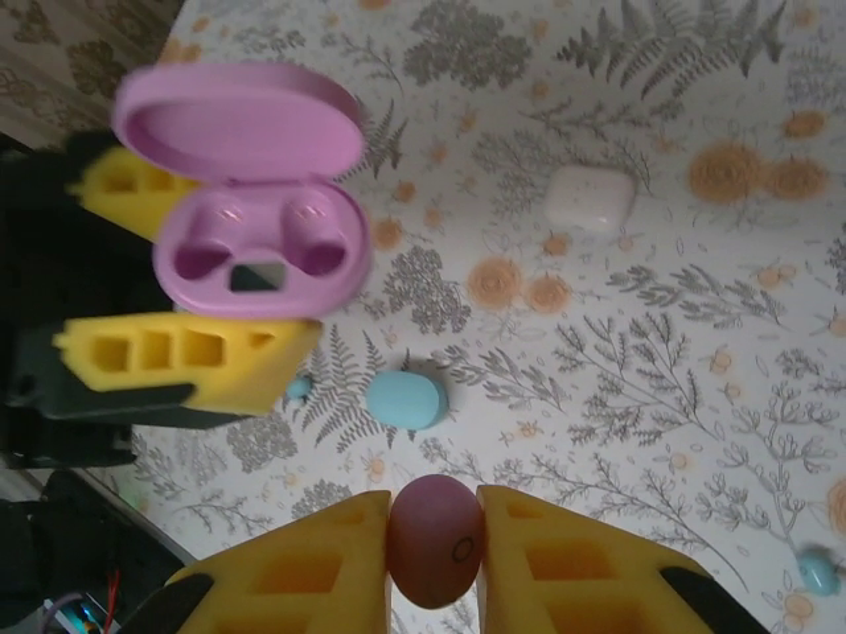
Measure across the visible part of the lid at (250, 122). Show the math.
Real size ≈ 5.7 cm
Edges: (113, 122), (357, 122)
Apparent size = 357 - 113 = 244 px
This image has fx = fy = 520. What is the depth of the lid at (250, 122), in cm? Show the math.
Depth = focal length * real size / apparent size = 520 * 5.7 / 244 = 12.1 cm
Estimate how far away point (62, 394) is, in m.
0.13
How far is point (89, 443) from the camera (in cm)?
15.9
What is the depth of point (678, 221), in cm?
35.3
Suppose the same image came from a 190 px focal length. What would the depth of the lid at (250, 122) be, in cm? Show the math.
Depth = focal length * real size / apparent size = 190 * 5.7 / 244 = 4.4 cm
